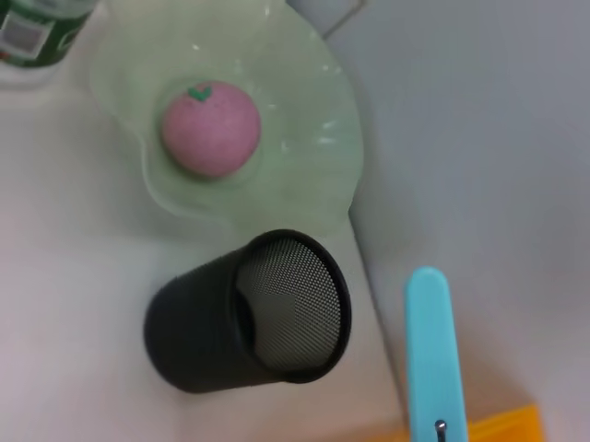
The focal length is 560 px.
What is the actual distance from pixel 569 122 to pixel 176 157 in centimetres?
25.8

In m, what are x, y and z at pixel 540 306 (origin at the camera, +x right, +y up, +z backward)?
(0.165, -0.058, -0.389)

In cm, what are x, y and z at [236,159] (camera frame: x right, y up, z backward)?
(-4.4, 4.2, -37.5)

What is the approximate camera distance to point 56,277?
325 mm

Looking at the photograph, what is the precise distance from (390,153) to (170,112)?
0.190 meters

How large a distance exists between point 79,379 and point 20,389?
31 mm

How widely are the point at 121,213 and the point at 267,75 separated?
17.2cm

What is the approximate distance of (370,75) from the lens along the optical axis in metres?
0.476

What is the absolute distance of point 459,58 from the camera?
0.414 meters

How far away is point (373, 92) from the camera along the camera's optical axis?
47.5 centimetres

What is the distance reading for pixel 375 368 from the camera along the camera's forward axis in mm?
468

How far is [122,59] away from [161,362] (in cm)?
18.7

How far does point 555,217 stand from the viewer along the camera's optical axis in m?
0.376

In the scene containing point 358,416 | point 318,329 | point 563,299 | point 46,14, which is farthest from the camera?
point 358,416

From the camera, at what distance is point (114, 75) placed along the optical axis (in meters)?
0.338

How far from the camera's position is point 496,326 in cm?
41.5

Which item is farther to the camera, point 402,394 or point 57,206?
point 402,394

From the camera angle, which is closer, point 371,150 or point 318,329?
point 318,329

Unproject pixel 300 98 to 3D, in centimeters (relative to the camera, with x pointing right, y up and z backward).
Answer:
(0.0, 10.2, -45.7)

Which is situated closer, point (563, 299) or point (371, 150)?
point (563, 299)

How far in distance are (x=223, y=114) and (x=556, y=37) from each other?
22.1 centimetres

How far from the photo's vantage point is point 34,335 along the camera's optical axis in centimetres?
30.8

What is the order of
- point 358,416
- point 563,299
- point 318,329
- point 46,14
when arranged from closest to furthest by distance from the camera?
1. point 46,14
2. point 318,329
3. point 563,299
4. point 358,416
